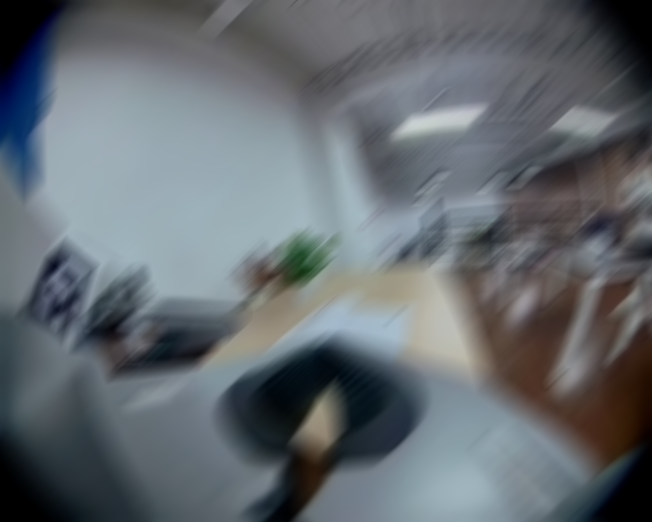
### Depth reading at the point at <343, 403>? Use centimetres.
8.3 cm

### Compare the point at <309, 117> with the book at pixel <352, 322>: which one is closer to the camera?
The book at pixel <352, 322>

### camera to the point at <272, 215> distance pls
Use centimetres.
107.8 cm

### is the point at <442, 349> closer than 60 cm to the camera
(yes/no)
Yes

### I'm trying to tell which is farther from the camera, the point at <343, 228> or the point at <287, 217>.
The point at <343, 228>

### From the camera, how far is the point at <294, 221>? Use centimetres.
126.6 cm

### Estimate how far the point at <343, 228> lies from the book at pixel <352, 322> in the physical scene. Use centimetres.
131.0 cm

